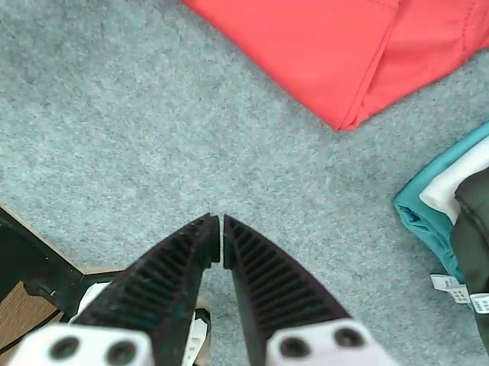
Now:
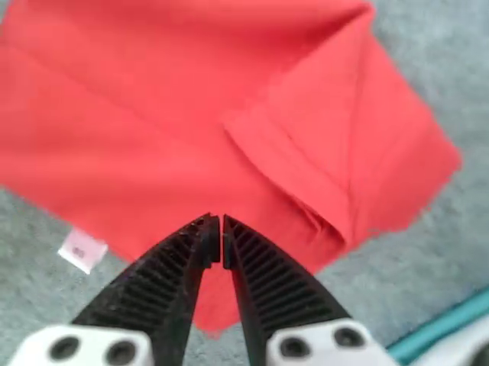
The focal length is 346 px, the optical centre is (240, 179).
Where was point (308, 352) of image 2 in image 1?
on the gripper
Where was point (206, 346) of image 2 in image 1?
[261, 162]
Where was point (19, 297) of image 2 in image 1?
[89, 108]
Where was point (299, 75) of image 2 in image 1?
out of view
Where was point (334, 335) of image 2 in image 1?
on the gripper
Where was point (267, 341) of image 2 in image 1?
on the gripper
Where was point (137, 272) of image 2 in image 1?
on the gripper
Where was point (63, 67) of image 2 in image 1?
out of view
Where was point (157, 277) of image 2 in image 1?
on the gripper
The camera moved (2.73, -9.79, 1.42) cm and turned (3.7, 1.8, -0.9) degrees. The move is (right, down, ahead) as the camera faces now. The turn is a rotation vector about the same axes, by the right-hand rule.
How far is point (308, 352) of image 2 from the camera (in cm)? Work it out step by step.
Same point in image 1: it moves with the camera, so can't triangulate
Estimated depth ≈ 7.3 cm
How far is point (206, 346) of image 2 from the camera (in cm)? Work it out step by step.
Same point in image 1: (261, 162)
Lens distortion: small
With the camera's turn undone = (261, 162) rotated by (-3.7, -1.8, 0.9) degrees = (250, 185)
Disparity in y = 185 - 346 = -161 px
Pixels from centre = 185 - 179 = 6 px
Depth = (focal length · move down - pixels from centre · move ahead) / disparity = (346 · (-9.79) - 6 · 1.42) / (-161) = (-3387.34 - 8.52) / (-161) = -3395.86 / (-161) = 21.1 cm
